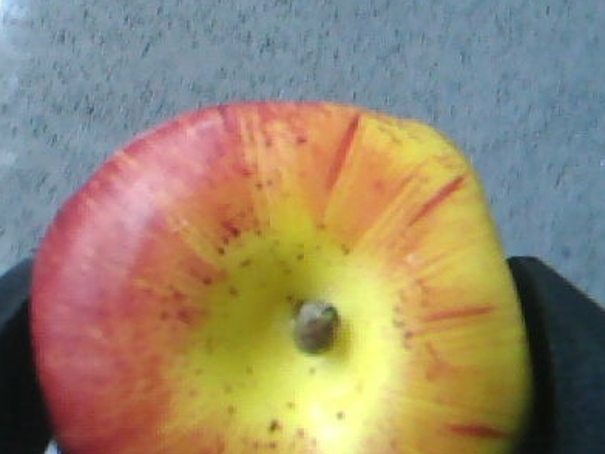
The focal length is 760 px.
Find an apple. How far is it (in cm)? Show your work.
Pixel: (277, 315)
Edge pixels: (31, 307), (519, 307)
Size in the image = 519 - 31 = 488 px
Physical size ≈ 5.9 cm
Distance = focal length * physical size / size in the image = 760 * 5.9 / 488 = 9.2 cm
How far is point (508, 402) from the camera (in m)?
0.089
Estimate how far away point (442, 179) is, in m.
0.097
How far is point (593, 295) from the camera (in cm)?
33.5
